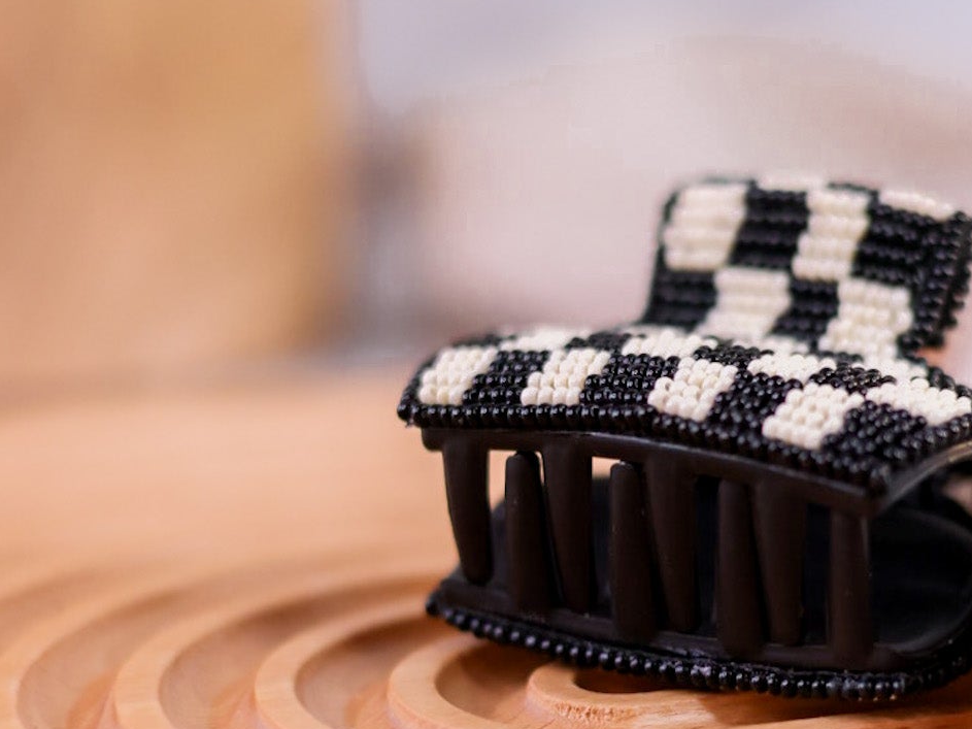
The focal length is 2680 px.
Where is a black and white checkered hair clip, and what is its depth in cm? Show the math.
Location: (733, 456)
Endpoints: (429, 600), (943, 375)
Span in the image = sqrt((943 - 429)^2 + (600 - 375)^2) = 561 px
Actual span ≈ 6.1 cm
Depth = focal length * actual span / span in the image = 2680 * 6.1 / 561 = 29.1 cm
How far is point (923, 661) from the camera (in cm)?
28.5
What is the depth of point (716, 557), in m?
0.291
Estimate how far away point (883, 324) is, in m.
0.302
